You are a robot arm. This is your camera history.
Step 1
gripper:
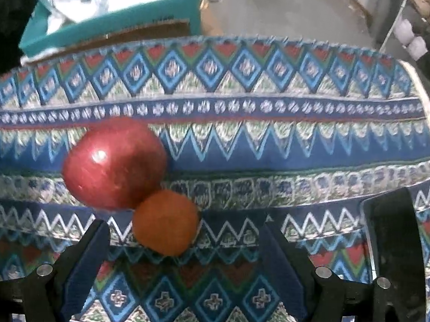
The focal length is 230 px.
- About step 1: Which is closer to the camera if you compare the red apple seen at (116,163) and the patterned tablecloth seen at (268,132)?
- the red apple
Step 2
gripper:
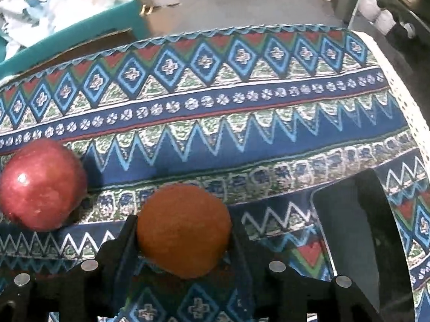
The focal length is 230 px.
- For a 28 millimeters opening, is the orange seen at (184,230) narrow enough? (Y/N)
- N
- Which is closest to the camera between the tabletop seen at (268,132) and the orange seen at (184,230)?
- the orange
